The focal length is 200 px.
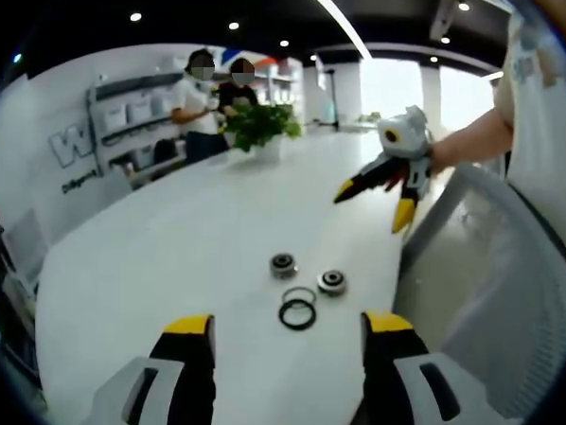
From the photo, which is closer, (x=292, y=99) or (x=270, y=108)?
(x=270, y=108)

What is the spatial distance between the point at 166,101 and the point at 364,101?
445.1 cm

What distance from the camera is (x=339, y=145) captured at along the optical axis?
1207 millimetres

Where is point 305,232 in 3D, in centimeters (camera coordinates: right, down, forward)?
(4.4, 3.9, 39.7)

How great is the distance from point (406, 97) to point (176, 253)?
5450 millimetres

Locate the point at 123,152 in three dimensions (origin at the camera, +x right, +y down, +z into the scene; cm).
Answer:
(-198.7, -77.5, 184.8)

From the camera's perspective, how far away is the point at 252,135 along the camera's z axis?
853 millimetres

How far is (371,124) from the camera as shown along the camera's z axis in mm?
3319

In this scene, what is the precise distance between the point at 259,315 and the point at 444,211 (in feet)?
1.037

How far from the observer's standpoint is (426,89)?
3.274 metres

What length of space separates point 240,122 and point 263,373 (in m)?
0.899

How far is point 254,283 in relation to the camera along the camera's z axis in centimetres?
29.1

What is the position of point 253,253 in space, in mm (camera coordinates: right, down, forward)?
(-54, 74, 357)

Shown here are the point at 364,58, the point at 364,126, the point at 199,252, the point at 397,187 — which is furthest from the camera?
the point at 364,58

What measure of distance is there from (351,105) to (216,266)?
5.307 meters

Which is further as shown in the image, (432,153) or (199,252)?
(199,252)

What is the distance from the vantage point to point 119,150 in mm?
1796

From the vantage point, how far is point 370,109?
421.9 cm

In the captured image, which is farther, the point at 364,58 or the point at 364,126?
the point at 364,58

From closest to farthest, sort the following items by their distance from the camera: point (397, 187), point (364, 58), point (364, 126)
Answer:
point (397, 187) < point (364, 126) < point (364, 58)

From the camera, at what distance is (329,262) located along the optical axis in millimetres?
314

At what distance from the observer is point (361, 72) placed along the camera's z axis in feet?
12.819

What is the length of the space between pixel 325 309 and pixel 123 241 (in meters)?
0.552
